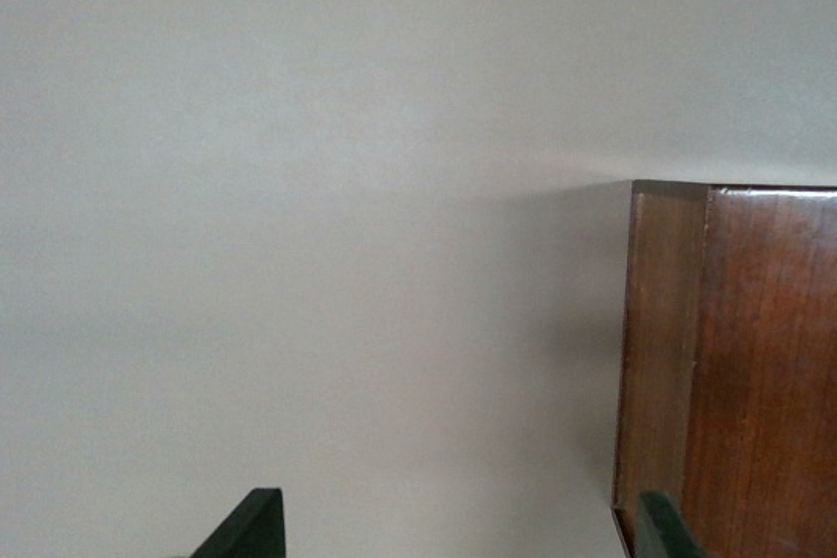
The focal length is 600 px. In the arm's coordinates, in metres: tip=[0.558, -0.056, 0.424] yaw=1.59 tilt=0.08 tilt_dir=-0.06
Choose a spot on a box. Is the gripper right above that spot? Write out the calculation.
Box: at (833, 384)
Going straight down, the gripper lands at: (489, 287)
Gap right in the image ≈ 0.225 m
Gap up in the image ≈ -0.034 m
Image right, in the arm's axes = (cos(yaw), sin(yaw)) = (cos(1.59), sin(1.59)) = (-0.019, 1.000)
Image up, in the arm's axes = (-sin(yaw), cos(yaw)) = (-1.000, -0.019)
Move = gap right × image right + gap up × image up = 0.225 × (-0.019, 1.000) + (-0.034) × (-1.000, -0.019) = (0.030, 0.226) m
Target = tip + move = (0.558, -0.056) + (0.030, 0.226) = (0.588, 0.170) m
Length of the move = √(0.030² + 0.226²) = 0.228 m
Lined up (within 0.02 m)? 0.228 ≥ 0.02, so no
